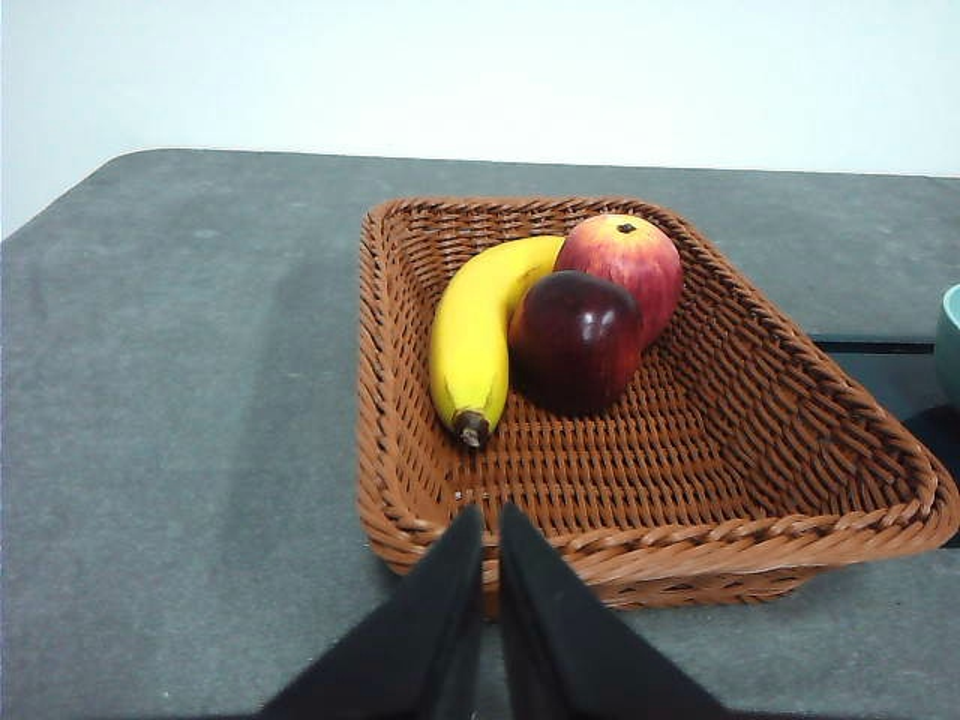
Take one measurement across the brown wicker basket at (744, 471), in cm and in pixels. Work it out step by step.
Physical span ~ 19.5 cm
Edges: (359, 405), (878, 405)
Span in the image = 878 - 359 = 519 px
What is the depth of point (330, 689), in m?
0.070
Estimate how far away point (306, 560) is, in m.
0.262
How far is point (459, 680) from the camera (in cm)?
9.3
